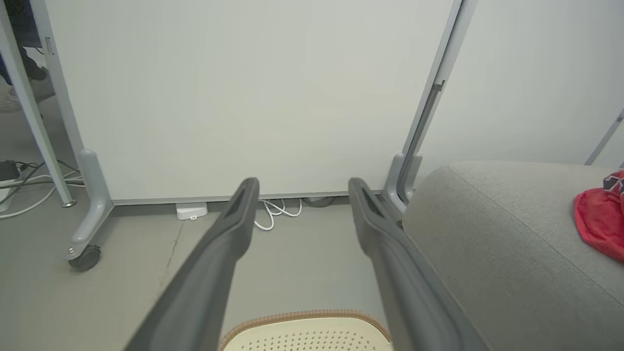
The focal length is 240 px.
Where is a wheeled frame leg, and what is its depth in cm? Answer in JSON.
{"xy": [83, 252], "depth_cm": 55.3}
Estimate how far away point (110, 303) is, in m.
0.510
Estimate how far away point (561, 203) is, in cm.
42.9
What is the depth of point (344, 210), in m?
0.911
